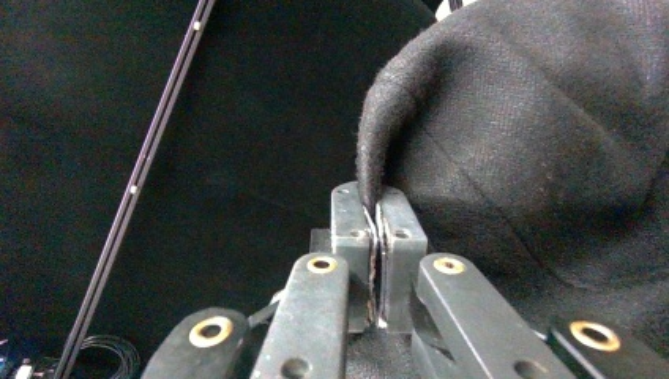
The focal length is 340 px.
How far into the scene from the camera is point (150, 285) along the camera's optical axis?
3.912ft

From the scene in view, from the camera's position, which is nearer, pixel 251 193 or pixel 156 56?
pixel 156 56

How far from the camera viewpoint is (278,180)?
1278 mm

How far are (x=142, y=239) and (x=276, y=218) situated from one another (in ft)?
1.503

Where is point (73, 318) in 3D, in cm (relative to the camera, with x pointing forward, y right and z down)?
(111.2, -85.1, 42.2)

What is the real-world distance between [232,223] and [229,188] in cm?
13.2

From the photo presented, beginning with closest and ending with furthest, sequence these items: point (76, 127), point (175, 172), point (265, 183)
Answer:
point (76, 127) < point (175, 172) < point (265, 183)

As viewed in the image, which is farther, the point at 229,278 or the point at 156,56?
the point at 229,278

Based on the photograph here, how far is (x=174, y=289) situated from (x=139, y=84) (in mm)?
708

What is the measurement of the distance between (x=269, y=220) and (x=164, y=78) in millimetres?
592

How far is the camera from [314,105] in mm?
1262

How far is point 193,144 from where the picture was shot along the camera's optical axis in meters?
1.124

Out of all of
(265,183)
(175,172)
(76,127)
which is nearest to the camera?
(76,127)

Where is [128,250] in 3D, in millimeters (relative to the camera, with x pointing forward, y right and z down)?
(1130, -680, 203)

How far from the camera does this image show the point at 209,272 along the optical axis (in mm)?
1264

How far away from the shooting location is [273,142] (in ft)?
4.047

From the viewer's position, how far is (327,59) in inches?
48.71

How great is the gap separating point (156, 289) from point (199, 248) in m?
0.204

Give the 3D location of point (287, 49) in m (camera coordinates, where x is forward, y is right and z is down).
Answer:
(1.172, -0.157, -0.477)

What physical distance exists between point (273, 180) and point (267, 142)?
14.3 cm

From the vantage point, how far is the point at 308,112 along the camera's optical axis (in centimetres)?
125.8

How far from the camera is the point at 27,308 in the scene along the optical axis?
1055mm
